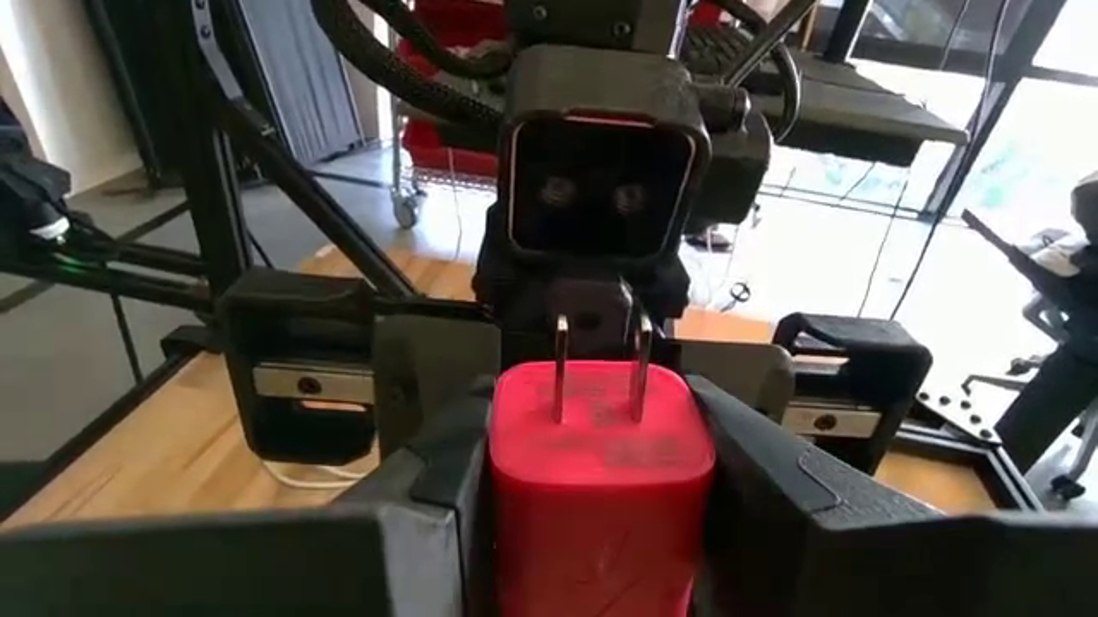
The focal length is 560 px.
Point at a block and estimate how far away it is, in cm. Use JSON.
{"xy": [599, 455], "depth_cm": 8.2}
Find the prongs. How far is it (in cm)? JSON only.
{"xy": [640, 374], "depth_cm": 9.0}
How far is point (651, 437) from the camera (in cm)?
8.5
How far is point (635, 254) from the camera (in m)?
0.151
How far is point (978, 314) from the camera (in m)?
2.136
